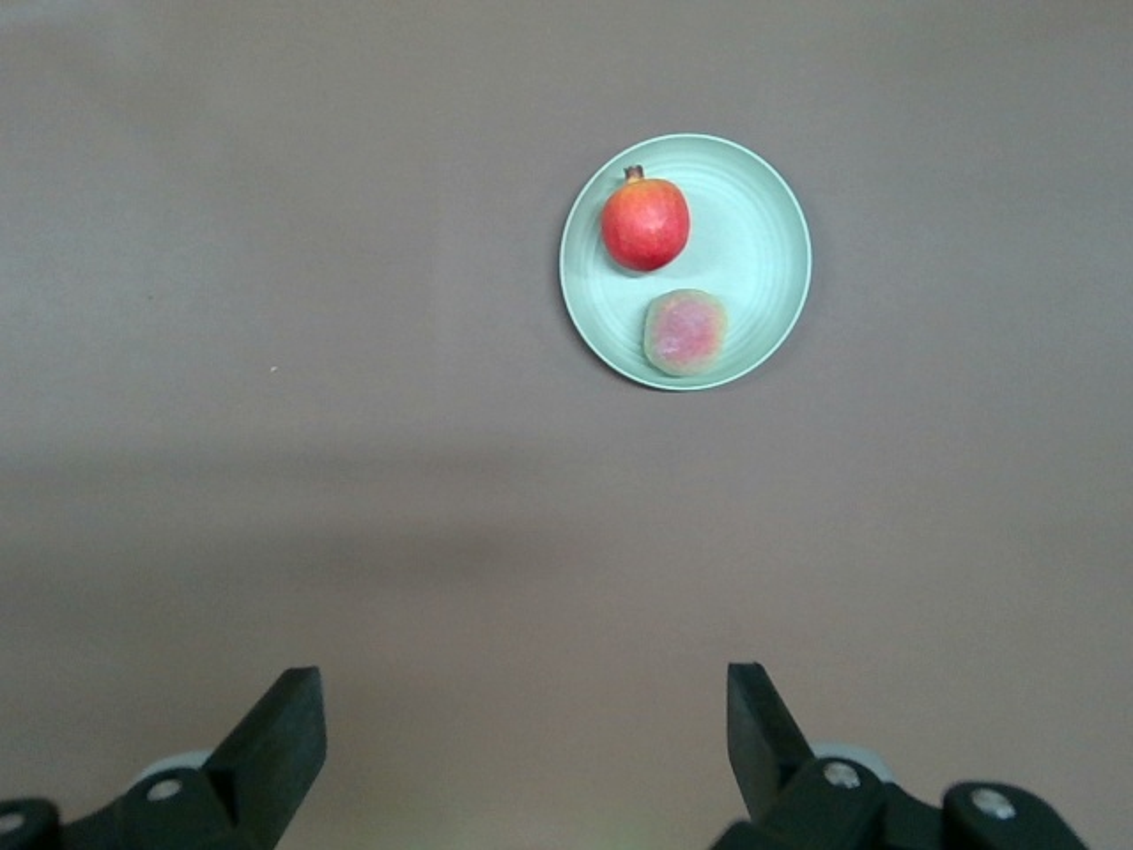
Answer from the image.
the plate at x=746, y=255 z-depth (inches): 24.6
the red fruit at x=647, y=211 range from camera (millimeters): 559
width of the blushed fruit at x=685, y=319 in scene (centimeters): 6.9
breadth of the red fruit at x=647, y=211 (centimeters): 7.4
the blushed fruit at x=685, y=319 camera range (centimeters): 57.4
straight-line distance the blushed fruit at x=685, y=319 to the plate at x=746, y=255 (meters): 0.106
